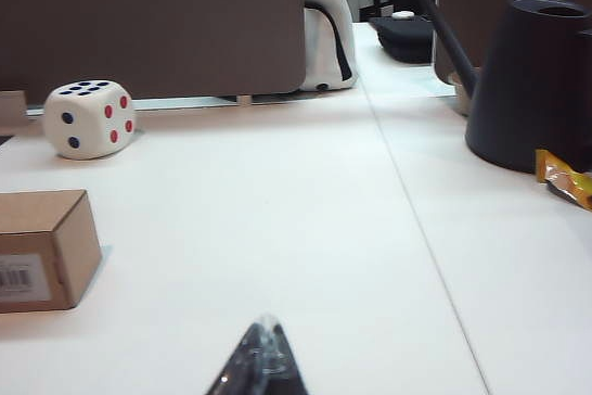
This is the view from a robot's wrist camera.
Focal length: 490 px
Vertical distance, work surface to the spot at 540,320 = 0.000 meters
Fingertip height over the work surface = 0.181 meters
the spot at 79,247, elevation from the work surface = 0.035 meters
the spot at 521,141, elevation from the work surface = 0.034 meters
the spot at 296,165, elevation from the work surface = 0.000 meters
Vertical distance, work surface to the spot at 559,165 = 0.021 meters
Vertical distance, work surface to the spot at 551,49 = 0.130 meters
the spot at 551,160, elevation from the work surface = 0.025 meters
